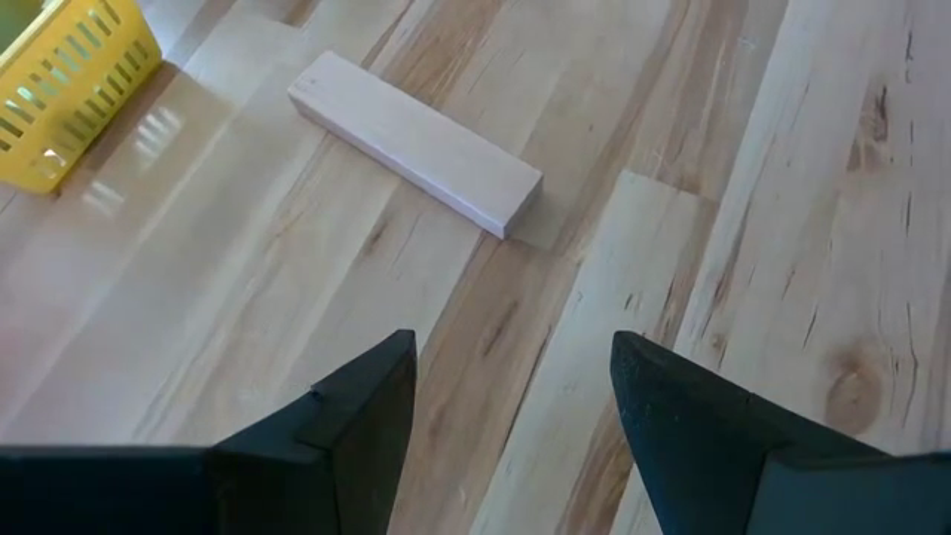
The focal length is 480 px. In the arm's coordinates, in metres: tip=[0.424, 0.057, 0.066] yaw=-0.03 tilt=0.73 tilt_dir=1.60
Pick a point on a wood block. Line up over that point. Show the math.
Wood block: pixel (407, 135)
Spot straight below the gripper: (518, 399)
Error right in the picture: about -0.045 m
Error up in the picture: about 0.110 m
Picture right, in the arm's axes = (cos(yaw), sin(yaw)) = (cos(-0.03), sin(-0.03)) = (1.000, -0.030)
Picture up, in the arm's axes = (-sin(yaw), cos(yaw)) = (0.030, 1.000)
Move = error right * picture right + error up * picture up = -0.045 * (1.000, -0.030) + 0.110 * (0.030, 1.000) = (-0.042, 0.111) m
New position = tip + move = (0.424, 0.057) + (-0.042, 0.111) = (0.382, 0.168) m
Distance to move = sqrt((-0.042)^2 + 0.111^2) = 0.119 m
Lined up before the move (within 0.02 m)? 0.119 >= 0.02, so no
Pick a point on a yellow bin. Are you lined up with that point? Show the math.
Yellow bin: pixel (83, 57)
Spot straight below the gripper: (518, 399)
Error right in the picture: about -0.182 m
Error up in the picture: about 0.138 m
Picture right, in the arm's axes = (cos(yaw), sin(yaw)) = (cos(-0.03), sin(-0.03)) = (1.000, -0.030)
Picture up, in the arm's axes = (-sin(yaw), cos(yaw)) = (0.030, 1.000)
Move = error right * picture right + error up * picture up = -0.182 * (1.000, -0.030) + 0.138 * (0.030, 1.000) = (-0.178, 0.143) m
New position = tip + move = (0.424, 0.057) + (-0.178, 0.143) = (0.246, 0.200) m
Distance to move = sqrt((-0.178)^2 + 0.143^2) = 0.228 m
Lined up (within 0.02 m)? 0.228 >= 0.02, so no
